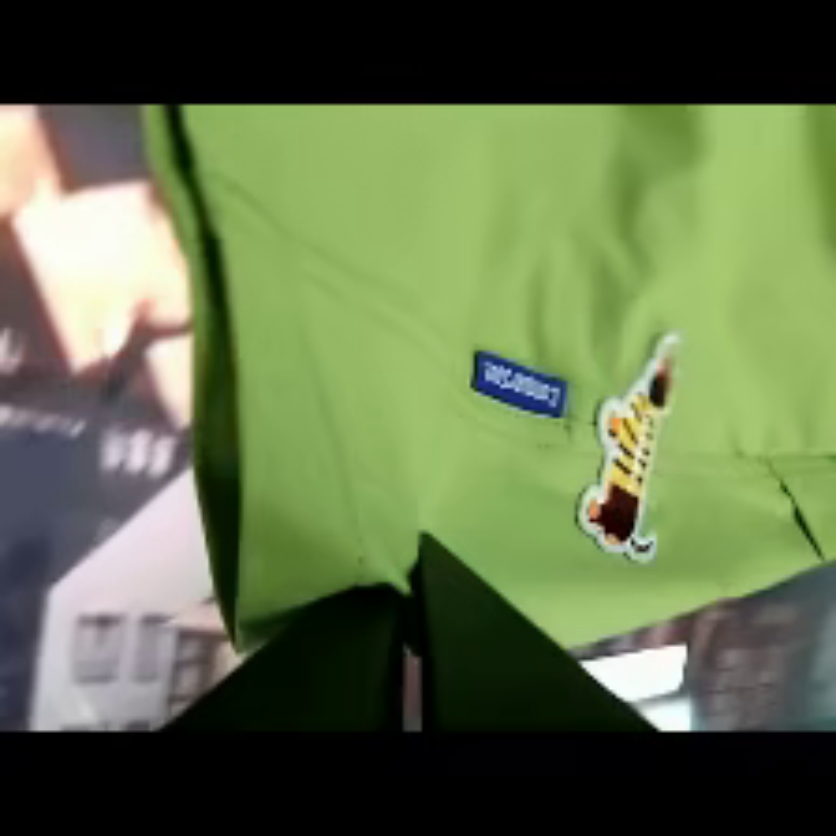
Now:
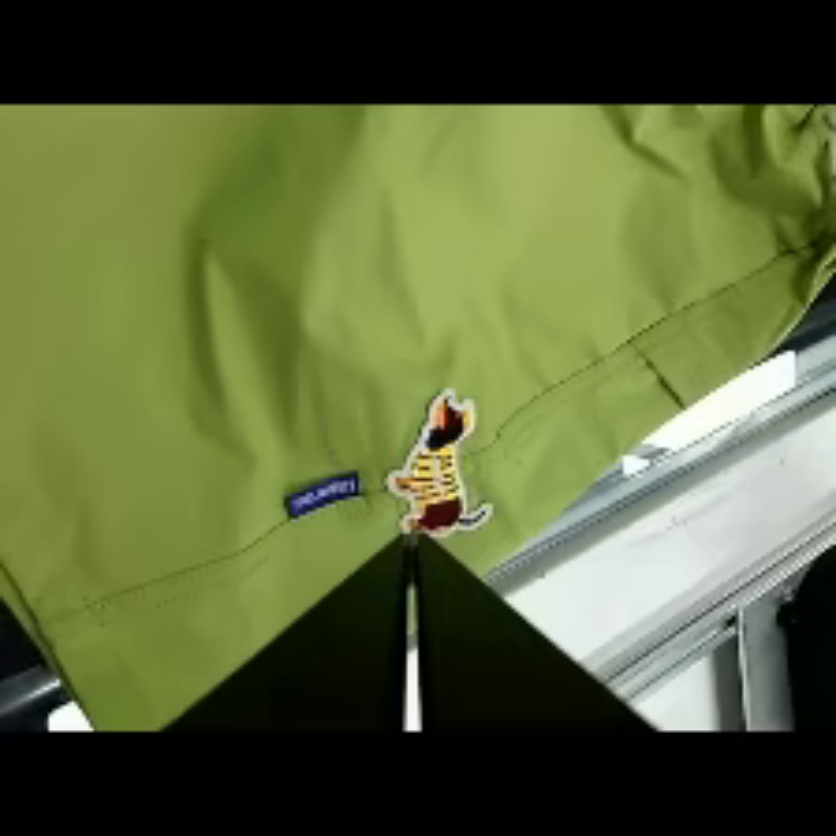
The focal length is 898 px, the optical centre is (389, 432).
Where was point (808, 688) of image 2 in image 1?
out of view
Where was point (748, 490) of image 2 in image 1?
out of view
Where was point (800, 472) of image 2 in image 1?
out of view
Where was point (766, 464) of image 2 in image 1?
out of view
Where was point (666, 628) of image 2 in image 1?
out of view
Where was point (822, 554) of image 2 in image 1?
out of view
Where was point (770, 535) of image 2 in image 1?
out of view
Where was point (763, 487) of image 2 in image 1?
out of view
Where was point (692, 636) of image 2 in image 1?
out of view
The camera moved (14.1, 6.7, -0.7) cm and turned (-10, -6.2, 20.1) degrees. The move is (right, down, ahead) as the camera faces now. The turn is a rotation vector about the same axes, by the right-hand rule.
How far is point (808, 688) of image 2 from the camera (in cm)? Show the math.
In image 1: out of view, so can't triangulate
Estimated depth ~ 56.7 cm
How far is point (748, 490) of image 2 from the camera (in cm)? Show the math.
In image 1: out of view, so can't triangulate
Estimated depth ~ 52.9 cm
